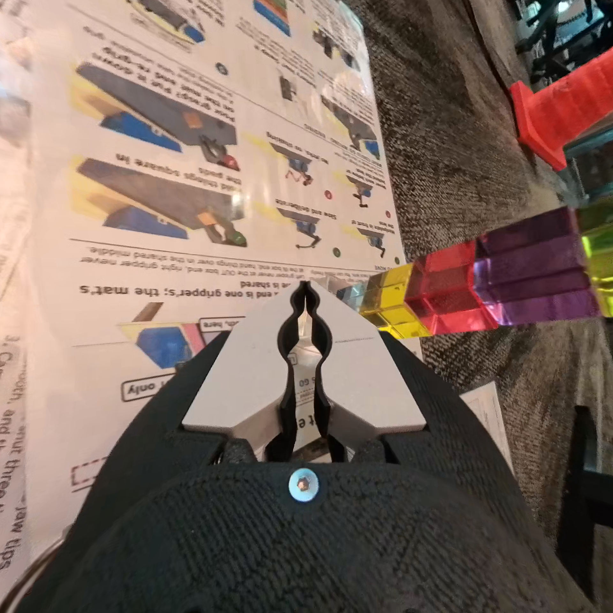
Along the camera's viewing axis, point [558, 55] is 239 cm out.
The estimated depth of point [553, 309] from the camera is 9 cm.
The additional distance from the camera to point [546, 411], beyond point [107, 431], is 41 cm.
The depth of point [210, 80] is 17 cm.
From the look of it, point [8, 531] is 9 cm from the camera.
In camera coordinates, point [454, 321] has a depth of 12 cm.
